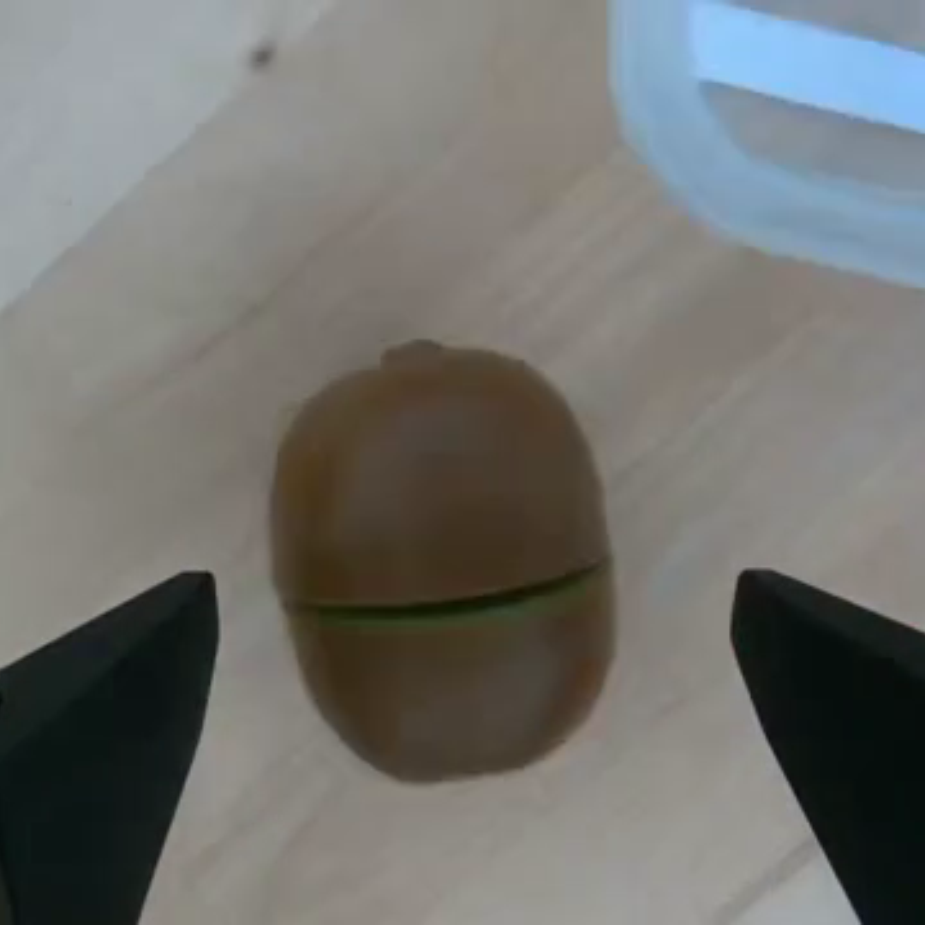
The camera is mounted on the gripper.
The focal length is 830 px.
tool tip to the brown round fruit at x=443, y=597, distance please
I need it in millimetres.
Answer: 6
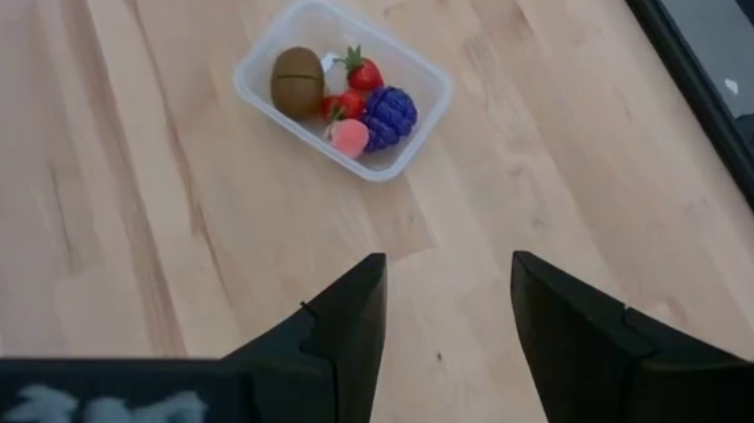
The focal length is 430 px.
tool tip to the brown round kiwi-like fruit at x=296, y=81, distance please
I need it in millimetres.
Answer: 312
